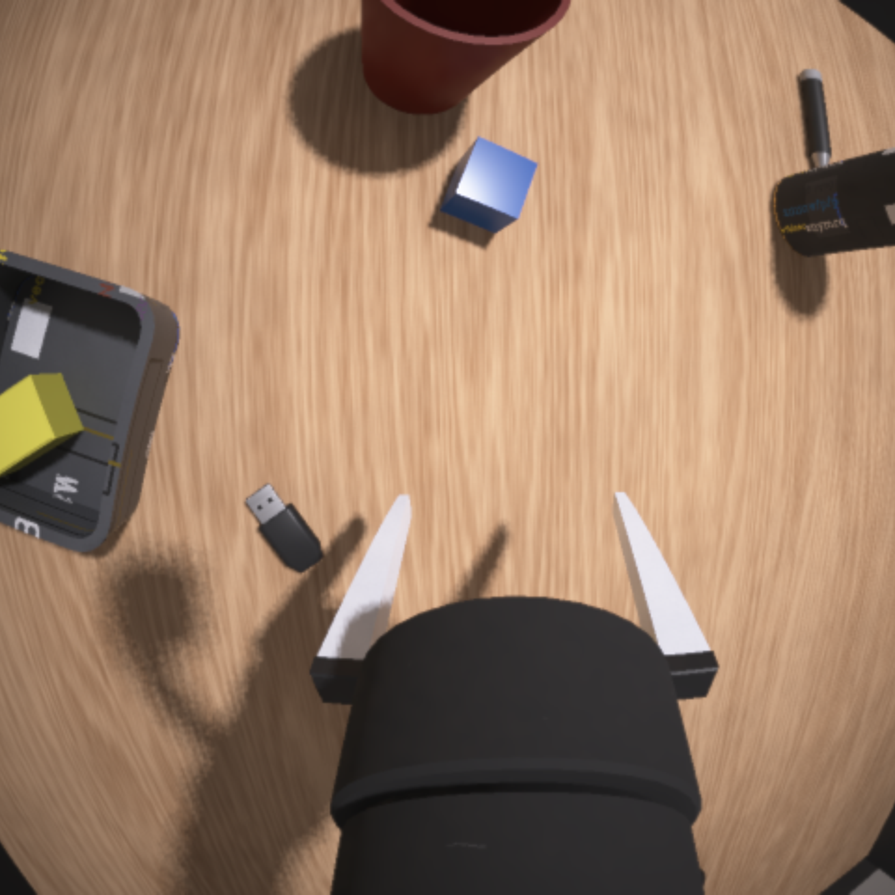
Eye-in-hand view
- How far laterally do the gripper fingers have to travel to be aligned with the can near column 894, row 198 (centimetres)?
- Roughly 18.8cm right.
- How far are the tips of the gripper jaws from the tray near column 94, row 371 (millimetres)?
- Approximately 171mm.
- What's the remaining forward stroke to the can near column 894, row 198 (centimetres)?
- 8.8cm forward.
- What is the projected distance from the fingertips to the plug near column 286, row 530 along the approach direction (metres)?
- Still 0.015m.
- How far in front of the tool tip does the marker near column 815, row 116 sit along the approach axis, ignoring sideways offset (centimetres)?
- That'd be 19.7cm.
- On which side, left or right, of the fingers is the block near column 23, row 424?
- Left, no doubt.
